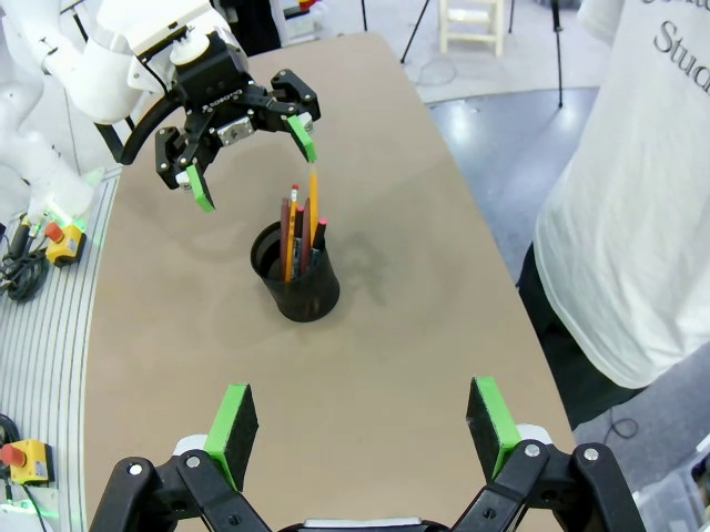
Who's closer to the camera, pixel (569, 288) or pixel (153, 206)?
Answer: Comparing pixel (569, 288) and pixel (153, 206), the smaller distance from the camera belongs to pixel (569, 288).
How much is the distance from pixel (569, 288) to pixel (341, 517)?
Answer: The straight-line distance between pixel (569, 288) and pixel (341, 517) is 17.0 inches.
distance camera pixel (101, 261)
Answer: The distance from the camera to pixel (101, 261) is 23.1 inches.
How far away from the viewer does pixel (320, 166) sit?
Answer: In camera coordinates, pixel (320, 166) has a depth of 24.5 inches.
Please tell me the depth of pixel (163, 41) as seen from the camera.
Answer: Looking through the camera, pixel (163, 41) is about 11.2 inches away.
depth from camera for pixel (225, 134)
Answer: The photo places pixel (225, 134) at a depth of 13.5 inches.
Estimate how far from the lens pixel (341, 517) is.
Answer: The camera is separated from pixel (341, 517) by 14.3 inches.
